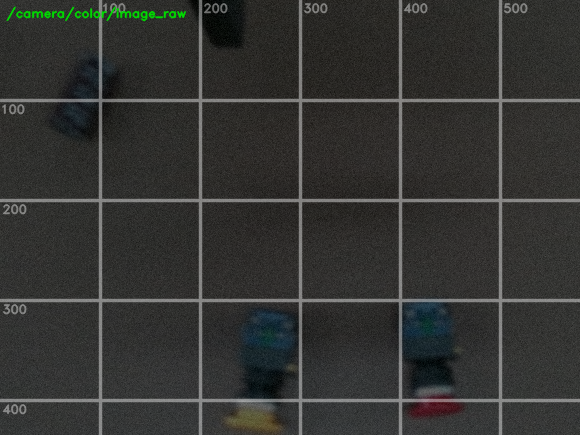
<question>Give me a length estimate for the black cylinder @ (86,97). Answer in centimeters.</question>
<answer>6.4</answer>
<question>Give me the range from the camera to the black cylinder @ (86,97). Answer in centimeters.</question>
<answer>45.4</answer>
